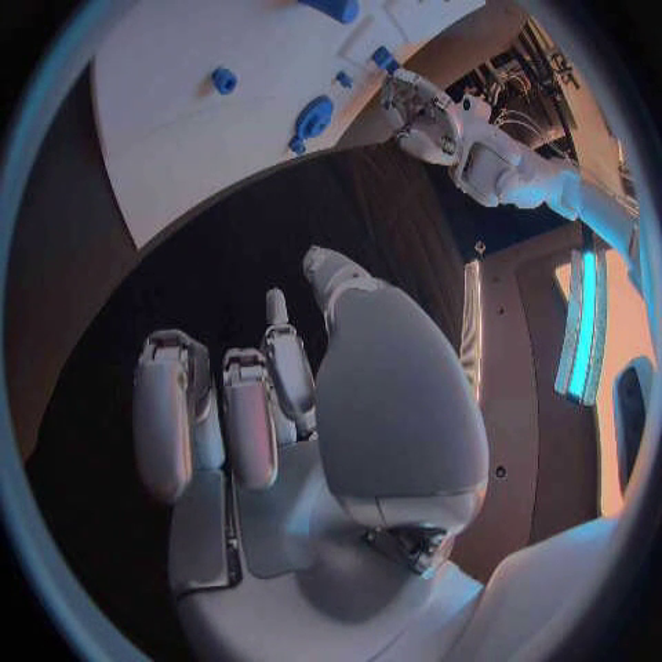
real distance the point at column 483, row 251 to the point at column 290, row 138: 319.1 centimetres
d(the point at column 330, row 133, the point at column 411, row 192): 156.6 centimetres
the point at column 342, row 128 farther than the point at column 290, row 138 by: 7.5 centimetres
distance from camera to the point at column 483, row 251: 212.1 centimetres
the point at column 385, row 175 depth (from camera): 115.6 centimetres
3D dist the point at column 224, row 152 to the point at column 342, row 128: 26.2 centimetres
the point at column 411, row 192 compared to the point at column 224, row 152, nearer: the point at column 224, row 152
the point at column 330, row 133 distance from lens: 27.1 centimetres
